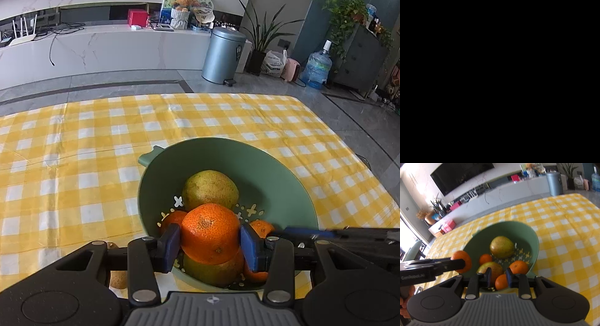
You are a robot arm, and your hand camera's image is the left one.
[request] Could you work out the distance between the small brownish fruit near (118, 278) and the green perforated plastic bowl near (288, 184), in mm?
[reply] 230 millimeters
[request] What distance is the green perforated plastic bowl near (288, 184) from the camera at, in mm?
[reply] 278 millimeters
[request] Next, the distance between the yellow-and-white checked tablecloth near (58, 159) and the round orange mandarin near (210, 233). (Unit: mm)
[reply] 299 millimeters
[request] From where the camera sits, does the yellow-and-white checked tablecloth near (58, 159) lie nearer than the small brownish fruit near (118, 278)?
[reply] no
